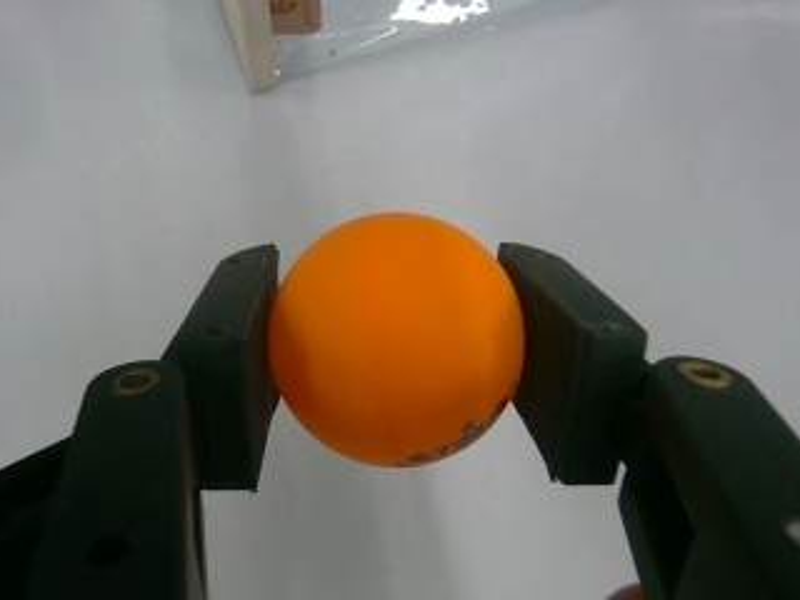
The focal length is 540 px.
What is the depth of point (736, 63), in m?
0.20
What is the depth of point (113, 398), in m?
0.07
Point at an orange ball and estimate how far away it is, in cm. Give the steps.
Position in the image: (398, 338)
Opposite edges: (307, 249), (486, 428)
Size in pixels = √((486 − 307)² + (428 − 249)²) = 253 px
Physical size ≈ 4.1 cm
Distance = focal length × physical size / size in pixels = 540 × 4.1 / 253 = 8.8 cm
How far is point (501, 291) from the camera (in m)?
0.09
